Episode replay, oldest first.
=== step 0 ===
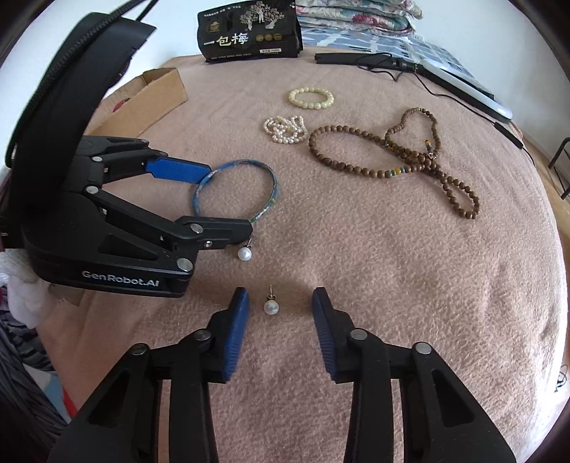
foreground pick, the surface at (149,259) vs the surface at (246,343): the surface at (149,259)
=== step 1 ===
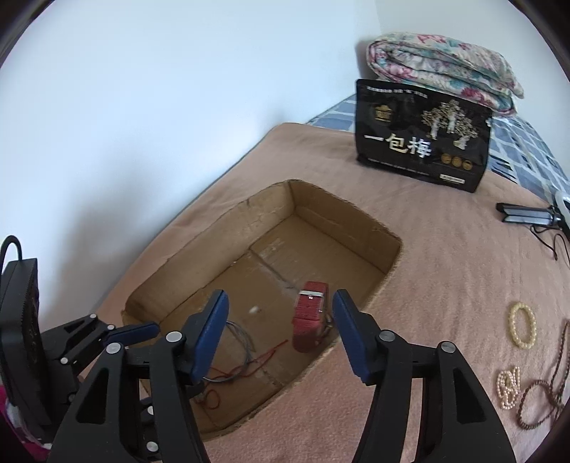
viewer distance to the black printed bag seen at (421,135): 0.263 metres
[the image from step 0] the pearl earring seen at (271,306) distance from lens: 0.121 metres
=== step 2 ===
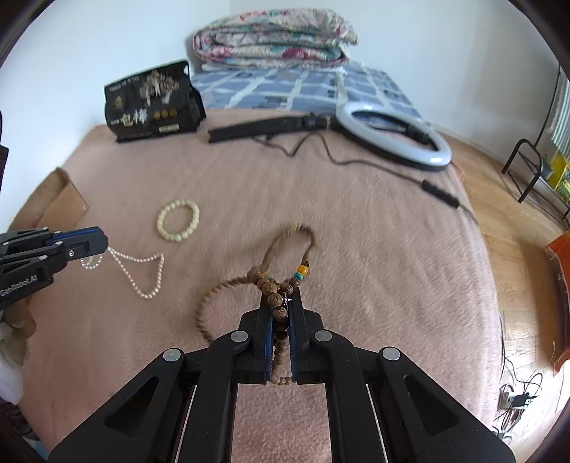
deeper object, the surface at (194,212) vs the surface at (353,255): the surface at (194,212)
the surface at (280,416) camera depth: 0.127 metres
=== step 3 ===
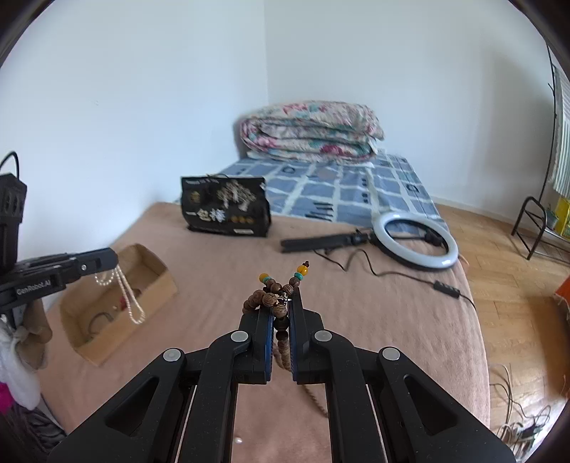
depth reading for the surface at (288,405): 0.232 metres
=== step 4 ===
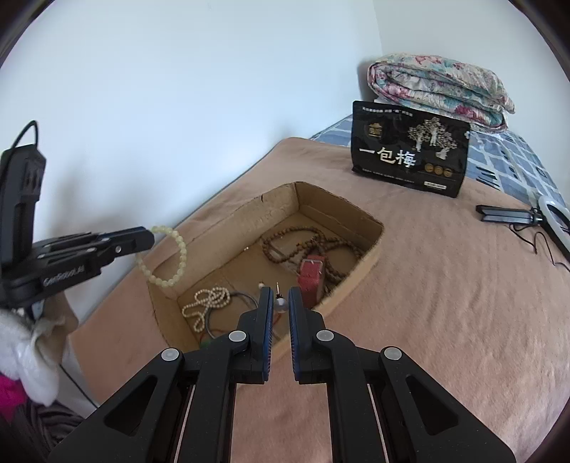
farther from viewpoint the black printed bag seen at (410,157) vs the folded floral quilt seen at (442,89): the folded floral quilt
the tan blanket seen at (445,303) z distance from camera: 0.203 metres
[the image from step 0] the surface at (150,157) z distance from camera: 0.138 metres
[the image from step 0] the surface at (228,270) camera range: 0.138 metres
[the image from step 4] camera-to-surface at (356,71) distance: 0.772 metres
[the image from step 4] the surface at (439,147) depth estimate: 0.298 metres
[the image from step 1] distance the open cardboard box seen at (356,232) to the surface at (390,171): 0.188 metres
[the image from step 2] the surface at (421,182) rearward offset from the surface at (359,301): 0.095 metres
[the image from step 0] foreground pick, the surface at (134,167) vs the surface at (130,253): the surface at (130,253)
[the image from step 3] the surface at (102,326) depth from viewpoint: 0.310 metres
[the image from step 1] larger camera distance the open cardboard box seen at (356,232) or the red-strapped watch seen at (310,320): the open cardboard box
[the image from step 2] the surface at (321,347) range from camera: 0.068 metres
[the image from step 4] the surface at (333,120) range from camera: 0.758 metres
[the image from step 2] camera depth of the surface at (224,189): 0.270 metres
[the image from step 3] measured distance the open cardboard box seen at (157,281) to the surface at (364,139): 1.031 metres
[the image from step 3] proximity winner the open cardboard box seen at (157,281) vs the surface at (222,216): the open cardboard box seen at (157,281)
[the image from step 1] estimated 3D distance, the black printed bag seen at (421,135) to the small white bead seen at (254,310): 0.345 metres
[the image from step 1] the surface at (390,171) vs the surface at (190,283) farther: the surface at (390,171)
